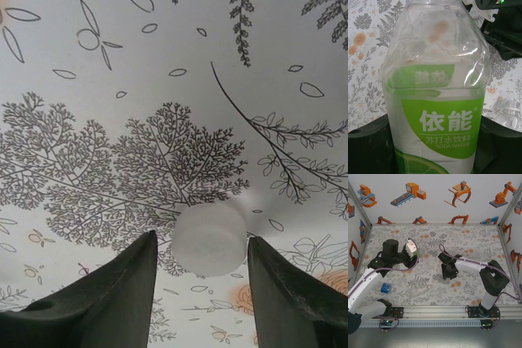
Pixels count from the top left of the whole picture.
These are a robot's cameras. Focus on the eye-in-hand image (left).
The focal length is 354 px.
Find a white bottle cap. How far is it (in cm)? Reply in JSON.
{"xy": [209, 237], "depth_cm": 13.9}
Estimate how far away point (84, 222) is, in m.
0.16
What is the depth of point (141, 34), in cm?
10.8
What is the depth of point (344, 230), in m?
0.15
